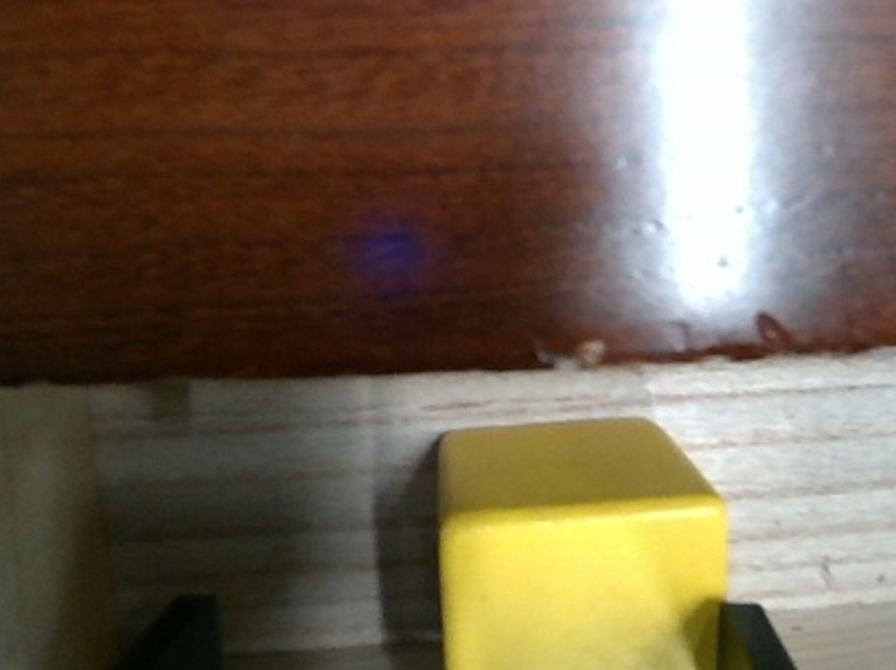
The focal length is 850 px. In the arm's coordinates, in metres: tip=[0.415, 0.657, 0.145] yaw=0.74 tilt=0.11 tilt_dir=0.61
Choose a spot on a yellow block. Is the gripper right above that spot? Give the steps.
Yellow block: at (583, 622)
Where the gripper would land: (477, 622)
Offset right in the image: about 0.017 m
Offset up in the image: about 0.009 m
Image right, in the arm's axes = (cos(yaw), sin(yaw)) = (cos(0.74), sin(0.74)) = (0.738, 0.674)
Image up, in the arm's axes = (-sin(yaw), cos(yaw)) = (-0.674, 0.738)
Move = offset right * image right + offset up * image up = 0.017 * (0.738, 0.674) + 0.009 * (-0.674, 0.738) = (0.006, 0.018) m
Target = tip + move = (0.415, 0.657) + (0.006, 0.018) = (0.421, 0.675) m
Distance to move = sqrt(0.006^2 + 0.018^2) = 0.019 m
Lined up (within 0.02 m)? 0.019 < 0.02, so yes
